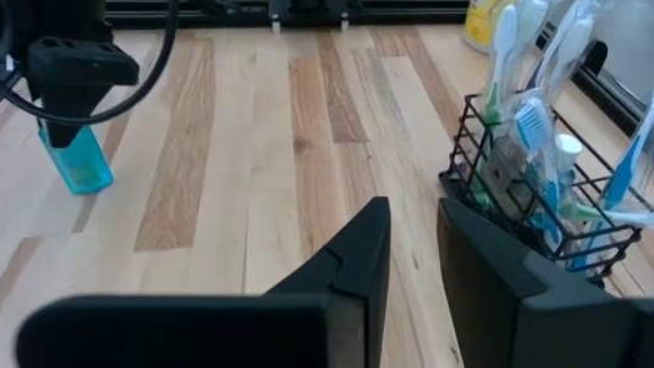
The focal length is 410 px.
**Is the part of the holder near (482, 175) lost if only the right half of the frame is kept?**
no

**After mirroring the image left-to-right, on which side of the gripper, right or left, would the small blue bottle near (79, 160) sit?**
right

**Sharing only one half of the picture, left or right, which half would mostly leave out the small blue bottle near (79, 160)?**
right

